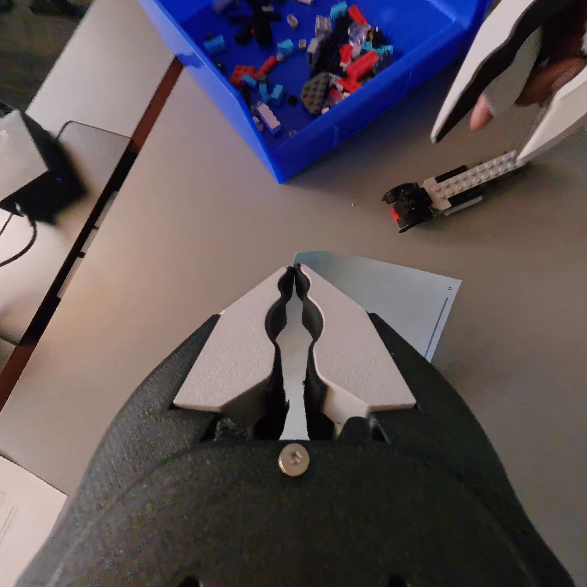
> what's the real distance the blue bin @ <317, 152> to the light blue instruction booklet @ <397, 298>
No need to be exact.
150 millimeters
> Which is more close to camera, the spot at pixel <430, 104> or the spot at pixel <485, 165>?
the spot at pixel <485, 165>
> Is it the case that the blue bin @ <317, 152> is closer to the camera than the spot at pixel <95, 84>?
yep
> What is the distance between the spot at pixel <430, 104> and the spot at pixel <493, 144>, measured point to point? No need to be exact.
74 millimeters
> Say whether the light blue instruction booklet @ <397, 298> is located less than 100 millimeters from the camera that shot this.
nope
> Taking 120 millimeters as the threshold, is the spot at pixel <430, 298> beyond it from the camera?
yep
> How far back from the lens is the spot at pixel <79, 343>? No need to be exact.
245 millimeters
